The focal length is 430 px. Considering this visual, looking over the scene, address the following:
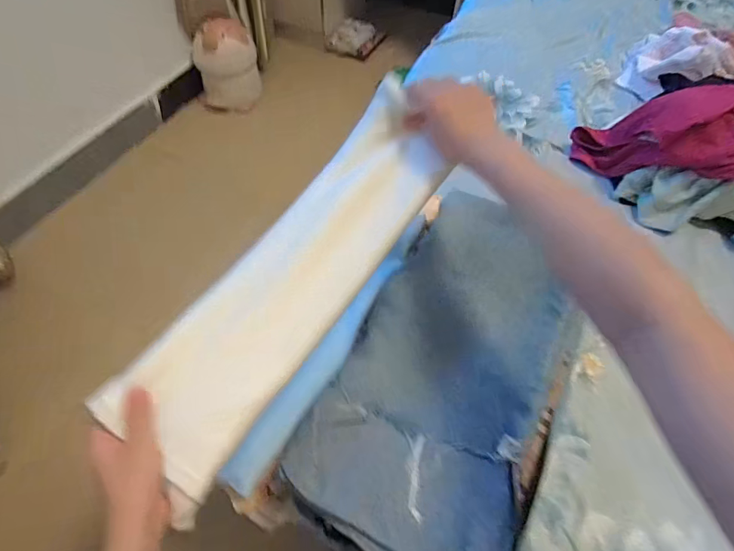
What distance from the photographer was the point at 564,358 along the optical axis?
0.51 m

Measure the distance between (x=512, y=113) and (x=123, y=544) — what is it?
988 mm

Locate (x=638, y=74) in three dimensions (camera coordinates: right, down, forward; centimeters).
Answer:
(61.6, -45.8, 98.4)

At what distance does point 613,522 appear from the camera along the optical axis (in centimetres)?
50.8

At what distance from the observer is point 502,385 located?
467 mm

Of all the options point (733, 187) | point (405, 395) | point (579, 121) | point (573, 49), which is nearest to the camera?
point (405, 395)

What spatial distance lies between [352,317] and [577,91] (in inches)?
31.44

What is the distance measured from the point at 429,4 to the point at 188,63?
40.30 inches

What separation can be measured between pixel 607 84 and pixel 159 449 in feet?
3.81

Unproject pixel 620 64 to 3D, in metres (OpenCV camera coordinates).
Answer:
(0.602, -0.503, 1.027)

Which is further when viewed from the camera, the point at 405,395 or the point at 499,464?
the point at 405,395

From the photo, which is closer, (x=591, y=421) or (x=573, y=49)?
(x=591, y=421)

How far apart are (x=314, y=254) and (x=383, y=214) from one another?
3.52 inches

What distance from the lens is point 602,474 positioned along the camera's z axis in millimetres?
553

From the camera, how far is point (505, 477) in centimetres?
40.8

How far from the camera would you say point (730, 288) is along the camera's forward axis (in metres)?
0.74

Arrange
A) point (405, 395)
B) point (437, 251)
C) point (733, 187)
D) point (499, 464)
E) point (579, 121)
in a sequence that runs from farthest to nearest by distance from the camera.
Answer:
point (579, 121) → point (733, 187) → point (437, 251) → point (405, 395) → point (499, 464)

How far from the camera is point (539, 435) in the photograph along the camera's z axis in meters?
0.47

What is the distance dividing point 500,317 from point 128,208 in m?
1.04

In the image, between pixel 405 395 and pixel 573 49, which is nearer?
pixel 405 395

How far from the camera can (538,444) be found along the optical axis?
1.537ft

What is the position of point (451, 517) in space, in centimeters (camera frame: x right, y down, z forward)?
(7.4, 21.5, 39.1)

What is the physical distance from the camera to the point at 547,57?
1.08 m
